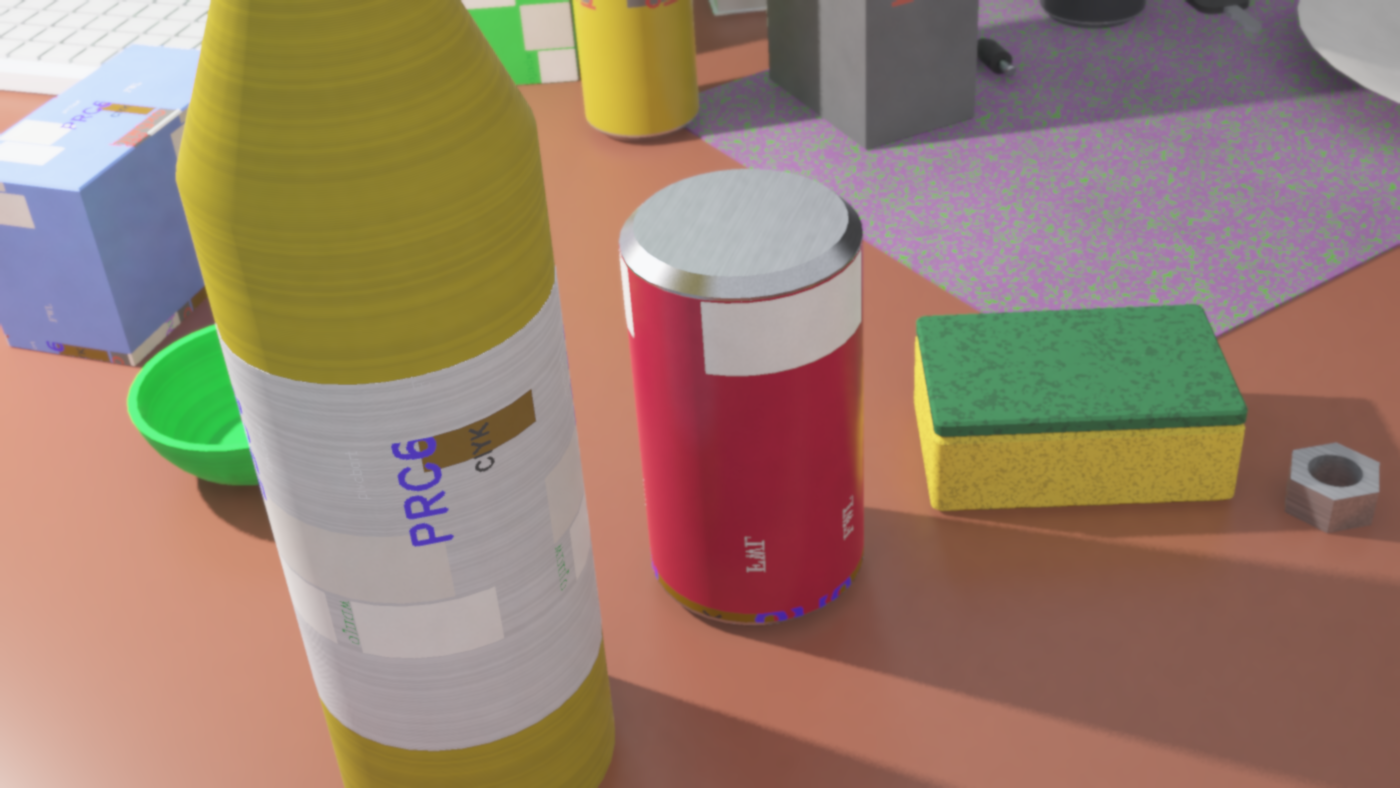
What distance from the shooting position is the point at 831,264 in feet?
1.386

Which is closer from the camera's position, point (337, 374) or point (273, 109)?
point (273, 109)

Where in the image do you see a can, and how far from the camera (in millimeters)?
[749, 391], 431 millimeters

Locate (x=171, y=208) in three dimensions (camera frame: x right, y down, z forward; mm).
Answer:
(-203, -71, 628)

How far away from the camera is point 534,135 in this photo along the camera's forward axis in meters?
0.344

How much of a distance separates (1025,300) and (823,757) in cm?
23.9

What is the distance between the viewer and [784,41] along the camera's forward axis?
764 millimetres

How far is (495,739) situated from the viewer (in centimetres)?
40.2

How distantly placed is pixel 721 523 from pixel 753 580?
2.2 cm

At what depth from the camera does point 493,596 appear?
37.7 centimetres

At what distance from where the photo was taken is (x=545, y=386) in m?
0.364

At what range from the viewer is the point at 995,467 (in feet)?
1.677

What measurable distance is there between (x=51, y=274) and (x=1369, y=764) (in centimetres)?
47.5

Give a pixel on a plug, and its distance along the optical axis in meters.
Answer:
[995, 57], 0.776 meters

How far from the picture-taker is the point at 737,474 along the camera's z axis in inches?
17.64

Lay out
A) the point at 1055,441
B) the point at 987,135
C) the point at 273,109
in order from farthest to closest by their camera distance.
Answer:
the point at 987,135 → the point at 1055,441 → the point at 273,109

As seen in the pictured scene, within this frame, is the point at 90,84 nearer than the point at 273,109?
No

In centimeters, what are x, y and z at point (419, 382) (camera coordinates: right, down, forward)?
(-5.8, -0.2, 33.8)

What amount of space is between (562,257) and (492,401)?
0.323m
